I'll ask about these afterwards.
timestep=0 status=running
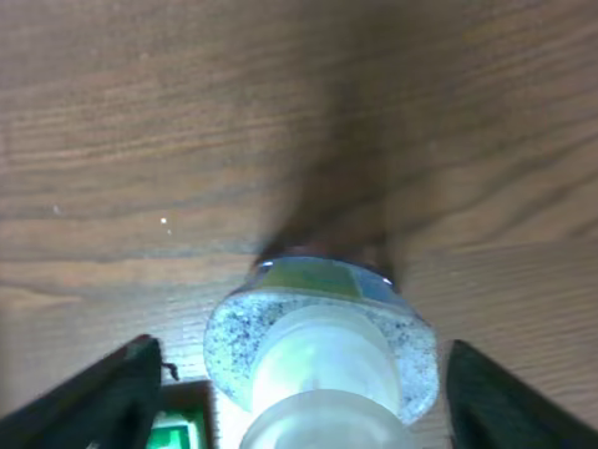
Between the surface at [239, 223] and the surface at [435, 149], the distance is 5 inches.
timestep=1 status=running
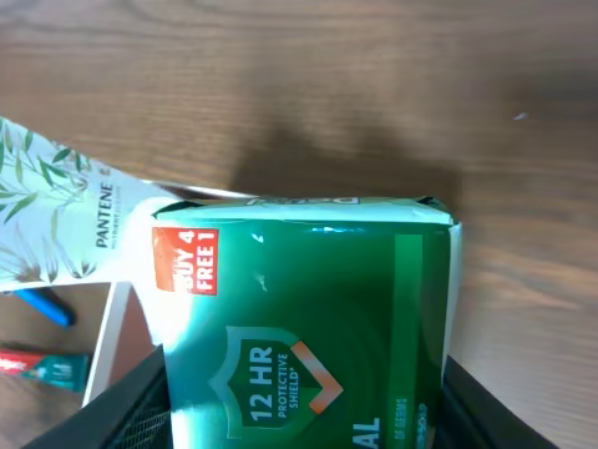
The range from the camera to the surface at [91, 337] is 15 inches.
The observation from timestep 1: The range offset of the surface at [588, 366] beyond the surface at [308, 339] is 6 inches.
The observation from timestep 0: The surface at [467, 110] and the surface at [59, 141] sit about 9 inches from each other.
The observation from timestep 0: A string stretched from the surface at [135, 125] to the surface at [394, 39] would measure 6 inches.
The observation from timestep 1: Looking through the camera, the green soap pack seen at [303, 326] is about 3 inches away.
